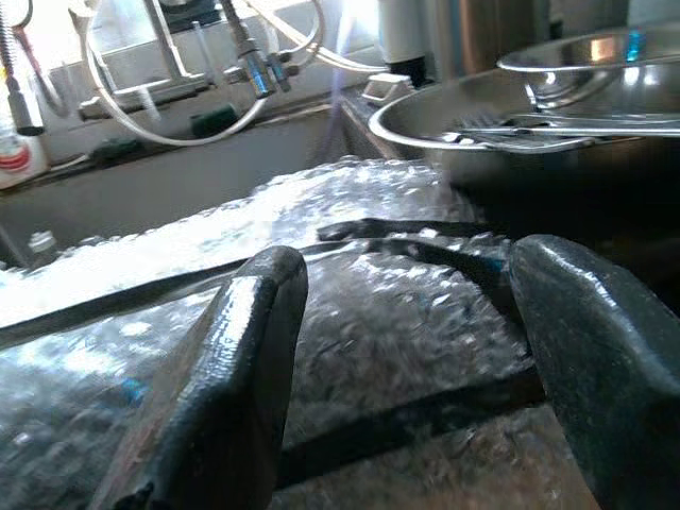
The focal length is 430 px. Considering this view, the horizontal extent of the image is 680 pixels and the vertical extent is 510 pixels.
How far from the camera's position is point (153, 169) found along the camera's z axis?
57.1cm

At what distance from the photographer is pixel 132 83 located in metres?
0.58

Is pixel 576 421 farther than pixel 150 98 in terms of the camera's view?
No

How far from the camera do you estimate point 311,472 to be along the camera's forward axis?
113 millimetres

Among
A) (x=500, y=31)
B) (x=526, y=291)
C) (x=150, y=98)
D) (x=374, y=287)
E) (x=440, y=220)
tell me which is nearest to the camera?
(x=526, y=291)

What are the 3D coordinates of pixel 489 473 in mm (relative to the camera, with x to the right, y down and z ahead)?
(40, 61, 111)

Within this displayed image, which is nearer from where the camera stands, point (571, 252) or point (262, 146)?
point (571, 252)

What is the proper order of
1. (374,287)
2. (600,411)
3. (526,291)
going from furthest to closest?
(374,287) > (526,291) > (600,411)

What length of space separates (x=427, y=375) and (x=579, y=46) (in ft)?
0.79

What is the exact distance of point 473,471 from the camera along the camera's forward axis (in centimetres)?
11.1

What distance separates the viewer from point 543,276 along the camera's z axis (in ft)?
0.27

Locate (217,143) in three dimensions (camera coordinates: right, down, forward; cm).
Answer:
(-16.4, -13.3, 56.6)

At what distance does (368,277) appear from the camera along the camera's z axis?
0.12m

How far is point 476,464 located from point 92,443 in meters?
0.10

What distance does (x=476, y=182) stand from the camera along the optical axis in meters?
0.17

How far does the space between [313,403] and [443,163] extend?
0.354 feet

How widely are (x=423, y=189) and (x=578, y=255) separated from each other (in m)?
0.09

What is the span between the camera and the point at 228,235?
154 mm

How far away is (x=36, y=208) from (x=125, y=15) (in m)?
0.29

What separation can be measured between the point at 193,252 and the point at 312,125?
44.5 cm

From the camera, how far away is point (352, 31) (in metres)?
0.57

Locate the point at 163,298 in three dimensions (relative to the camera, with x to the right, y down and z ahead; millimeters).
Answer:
(-56, 17, 134)

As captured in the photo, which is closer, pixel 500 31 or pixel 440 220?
pixel 440 220
